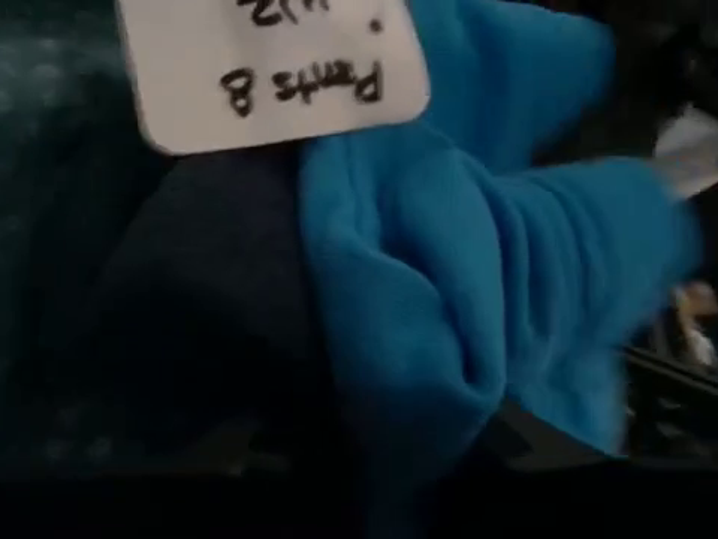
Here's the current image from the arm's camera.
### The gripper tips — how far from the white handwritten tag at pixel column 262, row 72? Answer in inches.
2.5 inches

